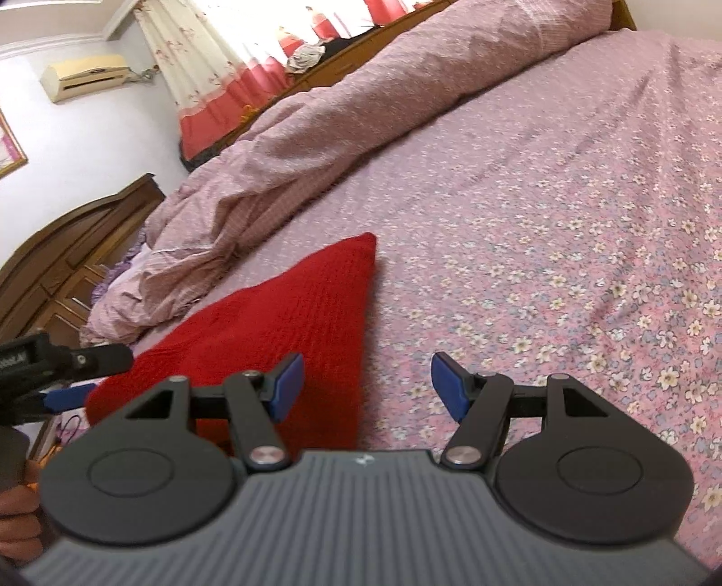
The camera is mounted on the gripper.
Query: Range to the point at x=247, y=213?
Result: 24 inches.
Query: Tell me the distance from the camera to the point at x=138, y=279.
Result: 34 inches.
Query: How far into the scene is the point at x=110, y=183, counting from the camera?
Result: 62 inches.
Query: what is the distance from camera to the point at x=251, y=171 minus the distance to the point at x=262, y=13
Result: -53 inches.
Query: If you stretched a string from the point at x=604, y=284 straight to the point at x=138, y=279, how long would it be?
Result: 43 inches.
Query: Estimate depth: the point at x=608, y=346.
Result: 6 inches.
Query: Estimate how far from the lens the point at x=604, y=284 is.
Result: 7 inches.
